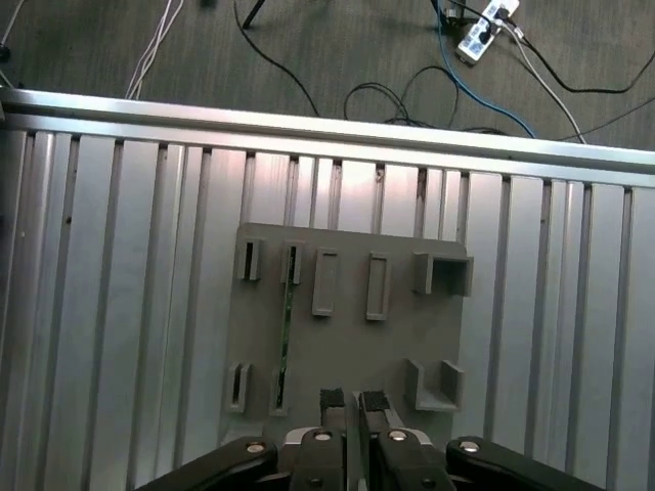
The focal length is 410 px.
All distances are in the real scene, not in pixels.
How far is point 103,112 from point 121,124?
0.019 meters

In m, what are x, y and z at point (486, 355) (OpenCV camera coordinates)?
(0.148, 0.095, 0.370)

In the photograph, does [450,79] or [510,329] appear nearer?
[510,329]

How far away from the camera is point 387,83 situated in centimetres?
121.8

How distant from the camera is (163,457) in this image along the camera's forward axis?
357 millimetres

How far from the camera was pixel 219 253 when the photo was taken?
365mm

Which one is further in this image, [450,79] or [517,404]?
[450,79]

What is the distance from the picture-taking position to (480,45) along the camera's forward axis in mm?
1212

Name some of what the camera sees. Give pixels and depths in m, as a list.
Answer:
- grey holder plate [348,348]: 0.359 m

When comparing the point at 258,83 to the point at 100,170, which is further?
the point at 258,83

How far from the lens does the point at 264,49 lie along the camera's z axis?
1.210m

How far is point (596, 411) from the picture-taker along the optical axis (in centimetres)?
37.2

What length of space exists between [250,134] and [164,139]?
7.8 centimetres

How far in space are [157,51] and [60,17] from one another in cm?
31.0

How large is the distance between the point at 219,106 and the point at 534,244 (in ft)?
3.461

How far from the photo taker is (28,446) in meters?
0.353

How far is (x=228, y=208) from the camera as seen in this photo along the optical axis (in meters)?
0.368

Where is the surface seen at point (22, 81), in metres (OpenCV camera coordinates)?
(-0.906, -0.508, 1.196)
